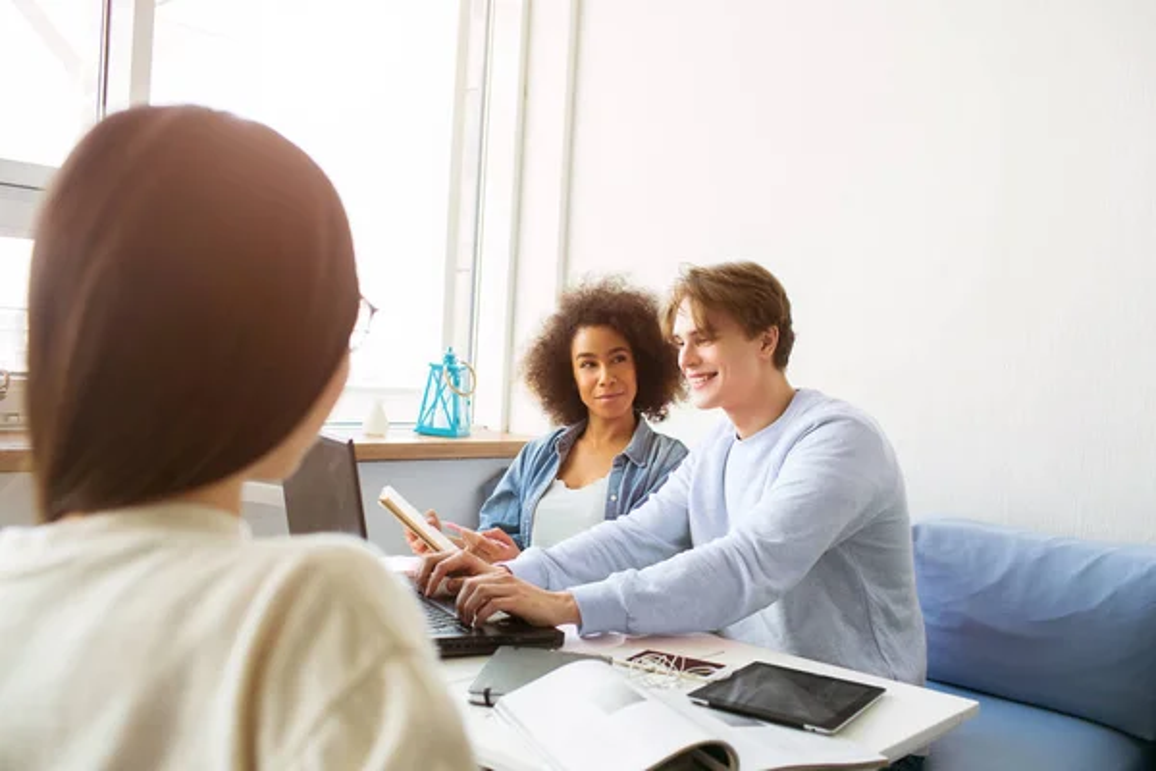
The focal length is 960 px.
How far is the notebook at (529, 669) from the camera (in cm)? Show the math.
Opposite edges: (470, 703), (597, 655)
Actual size ≈ 15.7 cm
Size in pixels = √((597 − 470)² + (703 − 655)²) = 136 px
Distance = focal length × actual size / size in pixels = 960 × 15.7 / 136 = 110.8 cm
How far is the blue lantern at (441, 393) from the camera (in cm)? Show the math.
Opposite edges: (451, 348), (440, 437)
Actual size ≈ 28.0 cm
Size in pixels = √((451 − 440)² + (437 − 348)²) = 90 px
Distance = focal length × actual size / size in pixels = 960 × 28.0 / 90 = 298.7 cm
